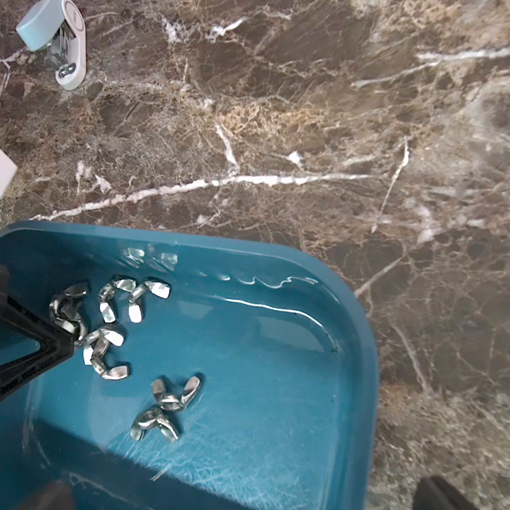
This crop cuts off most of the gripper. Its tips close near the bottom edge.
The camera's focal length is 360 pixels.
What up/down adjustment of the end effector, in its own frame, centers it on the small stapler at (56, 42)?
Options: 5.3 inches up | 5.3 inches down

5.3 inches up

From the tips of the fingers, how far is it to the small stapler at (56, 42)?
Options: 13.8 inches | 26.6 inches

13.8 inches

